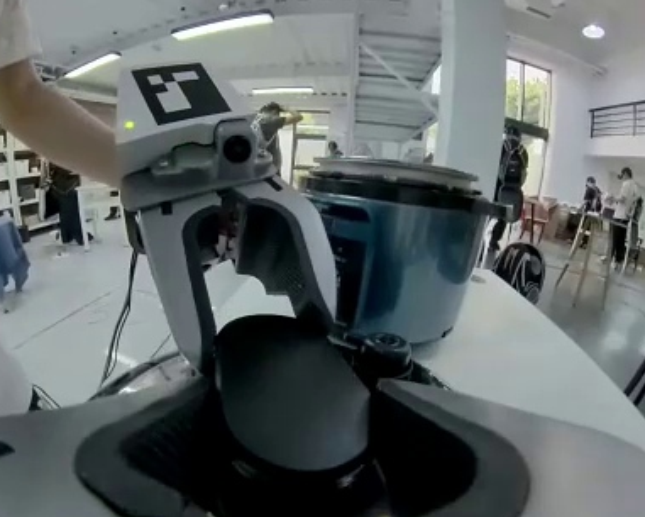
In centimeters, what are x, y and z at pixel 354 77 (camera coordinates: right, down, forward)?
(18.0, -92.9, 115.7)

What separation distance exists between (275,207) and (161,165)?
75 mm

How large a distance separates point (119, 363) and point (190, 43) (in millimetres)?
4254

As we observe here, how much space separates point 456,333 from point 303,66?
4.985m

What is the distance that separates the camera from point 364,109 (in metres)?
1.640

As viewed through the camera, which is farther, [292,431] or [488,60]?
[488,60]

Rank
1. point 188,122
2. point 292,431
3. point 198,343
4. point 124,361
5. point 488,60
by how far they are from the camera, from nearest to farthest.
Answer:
point 292,431 → point 198,343 → point 188,122 → point 488,60 → point 124,361

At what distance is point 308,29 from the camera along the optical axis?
8.861 feet

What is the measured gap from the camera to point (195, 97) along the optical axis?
133mm

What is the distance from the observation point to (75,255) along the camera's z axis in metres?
2.202

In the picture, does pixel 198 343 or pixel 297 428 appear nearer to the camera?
pixel 297 428

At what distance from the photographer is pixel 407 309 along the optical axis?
0.261m

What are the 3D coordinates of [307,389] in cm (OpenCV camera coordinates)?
(-0.5, 4.8, 8.7)

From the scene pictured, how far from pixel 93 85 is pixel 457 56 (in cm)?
619.4

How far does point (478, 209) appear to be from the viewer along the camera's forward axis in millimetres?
236

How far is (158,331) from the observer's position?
1390 mm

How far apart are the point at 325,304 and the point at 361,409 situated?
0.064 metres

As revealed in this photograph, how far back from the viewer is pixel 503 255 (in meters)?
1.567

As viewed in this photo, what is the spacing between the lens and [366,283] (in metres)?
0.254

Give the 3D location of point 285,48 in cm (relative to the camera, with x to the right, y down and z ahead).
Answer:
(-50.7, -322.4, 324.0)

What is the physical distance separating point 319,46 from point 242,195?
433.8 centimetres

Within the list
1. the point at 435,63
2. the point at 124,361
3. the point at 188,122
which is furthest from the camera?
the point at 435,63

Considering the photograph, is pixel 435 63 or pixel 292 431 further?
pixel 435 63
